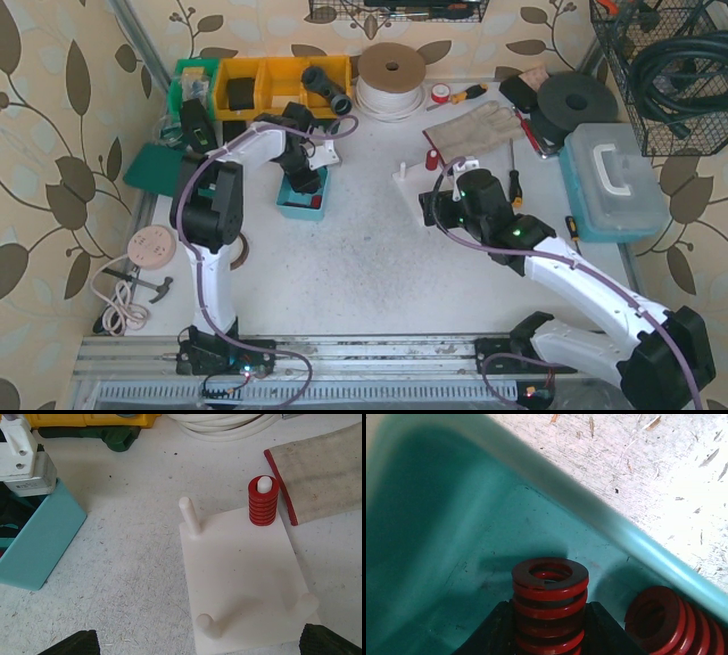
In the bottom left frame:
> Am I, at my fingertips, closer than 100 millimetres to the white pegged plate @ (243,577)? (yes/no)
no
